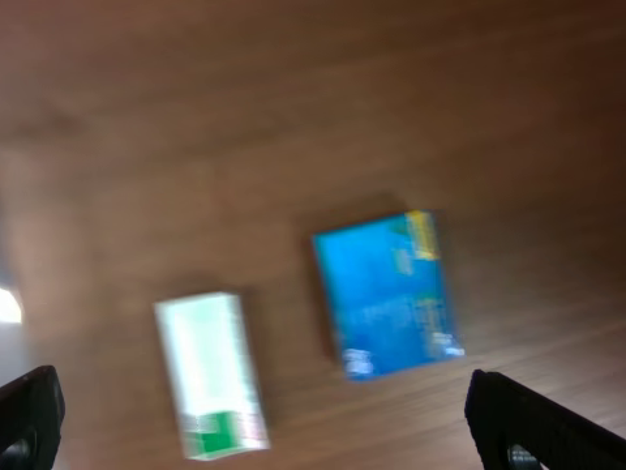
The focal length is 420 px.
- What's the camera depth reading for the surface at (31, 157)?
- roughly 11.8 in
- distance camera the surface at (300, 440)
- roughly 13.4 in
- Depth estimate for the surface at (301, 327), please.
- roughly 13.2 in
- How much distance separates the camera from the surface at (238, 63)?
- roughly 12.5 in
